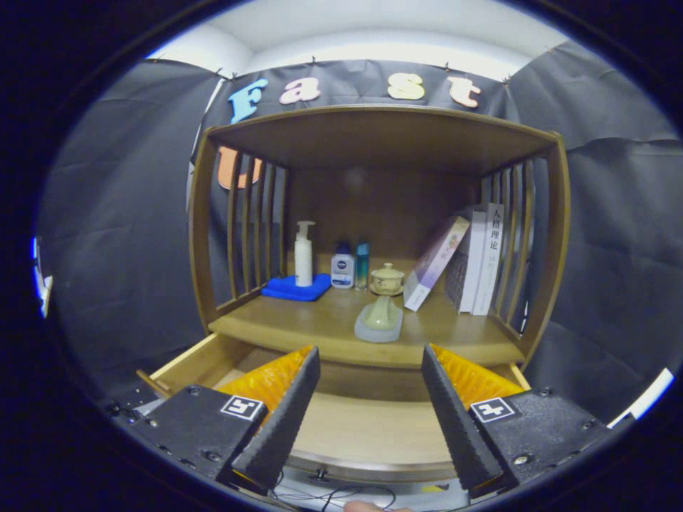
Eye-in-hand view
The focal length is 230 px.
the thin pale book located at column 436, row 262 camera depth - 42.4 cm
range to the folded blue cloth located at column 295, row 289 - 51.7 cm
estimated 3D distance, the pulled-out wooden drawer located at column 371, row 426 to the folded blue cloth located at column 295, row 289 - 36.8 cm
